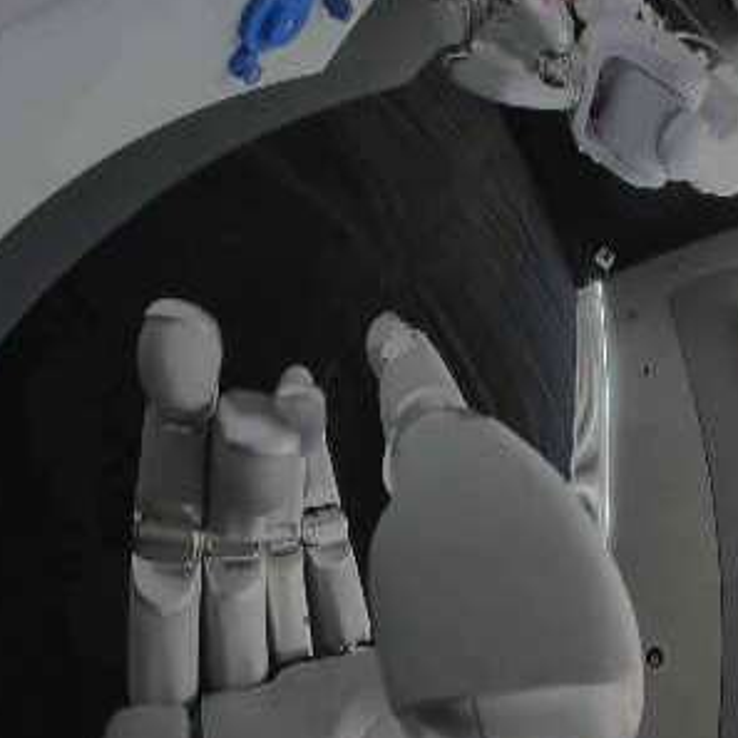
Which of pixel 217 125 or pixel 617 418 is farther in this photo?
pixel 617 418

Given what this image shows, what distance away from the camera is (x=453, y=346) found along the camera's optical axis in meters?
1.05

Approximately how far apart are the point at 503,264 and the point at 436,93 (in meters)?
0.82

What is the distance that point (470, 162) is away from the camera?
5.207 ft

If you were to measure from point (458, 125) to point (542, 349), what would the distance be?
1036mm

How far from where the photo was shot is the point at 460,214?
1336mm

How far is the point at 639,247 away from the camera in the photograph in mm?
2127

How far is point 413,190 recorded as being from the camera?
113.9 centimetres

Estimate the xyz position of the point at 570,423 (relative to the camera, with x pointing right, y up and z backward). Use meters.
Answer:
(1.123, -0.202, -1.662)

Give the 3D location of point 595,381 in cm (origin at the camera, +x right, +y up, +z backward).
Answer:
(140.0, -0.3, -181.6)

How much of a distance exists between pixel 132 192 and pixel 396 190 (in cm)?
94.7

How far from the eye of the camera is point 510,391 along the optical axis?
1.25m

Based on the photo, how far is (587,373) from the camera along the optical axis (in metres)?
1.89

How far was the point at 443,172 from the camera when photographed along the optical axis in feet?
4.39

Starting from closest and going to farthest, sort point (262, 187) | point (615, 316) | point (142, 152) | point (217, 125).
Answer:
point (142, 152) → point (217, 125) → point (262, 187) → point (615, 316)

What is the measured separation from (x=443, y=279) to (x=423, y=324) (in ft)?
0.69

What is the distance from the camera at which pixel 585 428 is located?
5.446 feet

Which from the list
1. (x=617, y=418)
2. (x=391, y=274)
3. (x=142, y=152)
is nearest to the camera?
(x=142, y=152)

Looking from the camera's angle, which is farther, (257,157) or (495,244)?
(495,244)

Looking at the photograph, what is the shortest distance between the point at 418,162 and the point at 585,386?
4.855 feet

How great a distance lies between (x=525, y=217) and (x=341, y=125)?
4.750 ft

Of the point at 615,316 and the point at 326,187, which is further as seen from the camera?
the point at 615,316

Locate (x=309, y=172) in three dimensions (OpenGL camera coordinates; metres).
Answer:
(-0.152, 0.415, -0.834)
